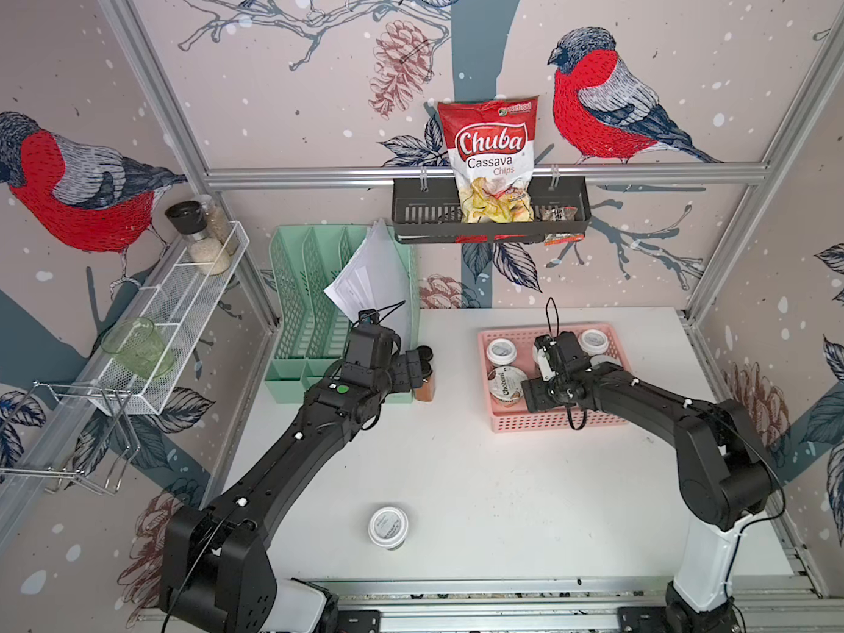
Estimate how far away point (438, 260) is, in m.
1.164
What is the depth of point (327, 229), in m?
1.067
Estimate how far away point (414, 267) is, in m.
1.174
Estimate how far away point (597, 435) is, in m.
0.992
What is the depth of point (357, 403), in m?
0.584
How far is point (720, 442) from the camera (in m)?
0.560
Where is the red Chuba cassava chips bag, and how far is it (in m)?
(493, 189), 0.870 m
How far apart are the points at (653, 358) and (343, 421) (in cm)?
87.4
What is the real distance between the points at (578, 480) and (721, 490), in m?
0.441
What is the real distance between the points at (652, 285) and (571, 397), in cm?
66.5
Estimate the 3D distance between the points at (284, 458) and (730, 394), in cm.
107.5
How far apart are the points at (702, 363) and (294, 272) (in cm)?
108.7
